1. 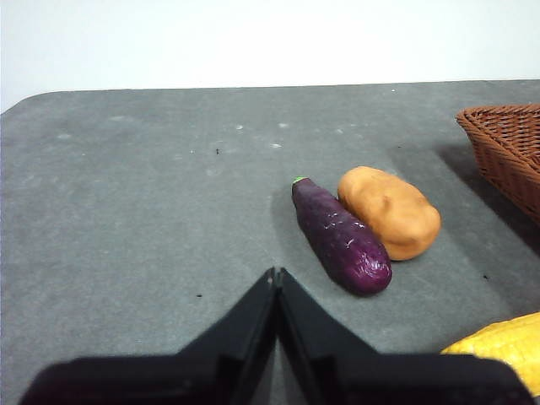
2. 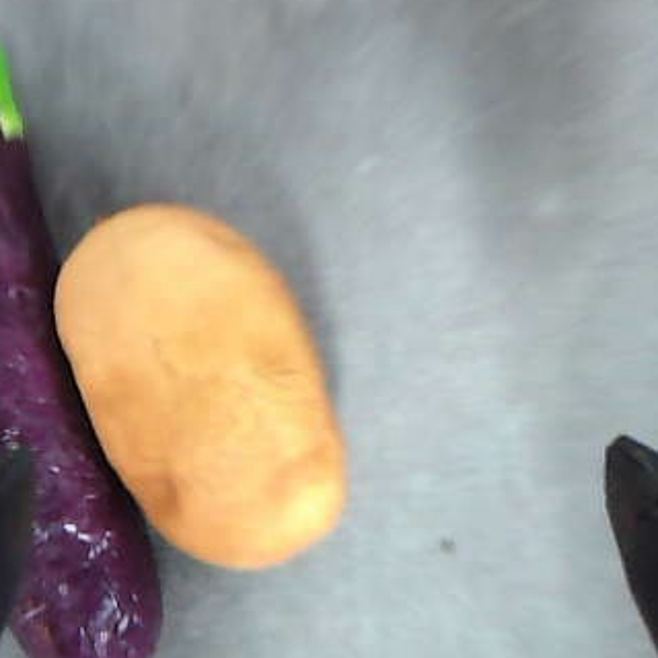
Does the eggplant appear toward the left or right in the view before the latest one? right
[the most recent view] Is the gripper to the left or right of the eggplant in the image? right
